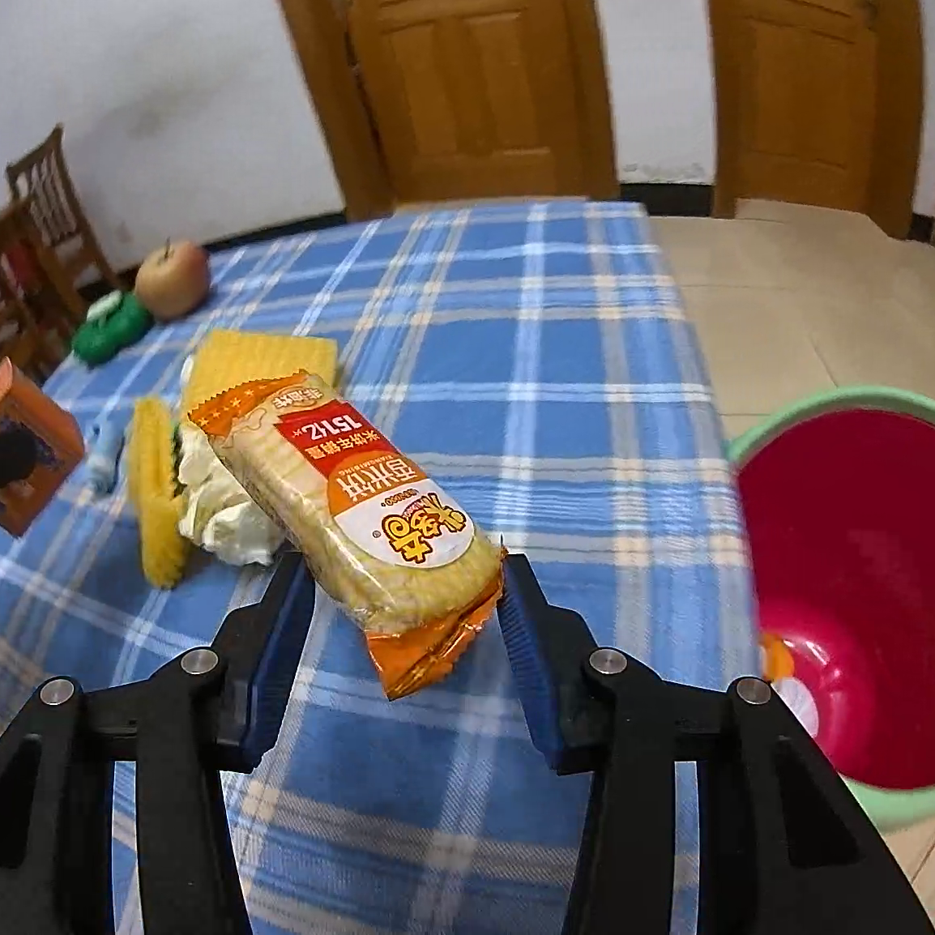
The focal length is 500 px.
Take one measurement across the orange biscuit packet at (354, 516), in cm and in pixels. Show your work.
Physical span ≈ 3.5 cm
Edge pixels: (303, 553), (421, 468)
Span in pixels = √((421 - 303)² + (553 - 468)²) = 145 px
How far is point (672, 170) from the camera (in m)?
1.349
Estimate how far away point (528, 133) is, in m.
1.568
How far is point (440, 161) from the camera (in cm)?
175.3
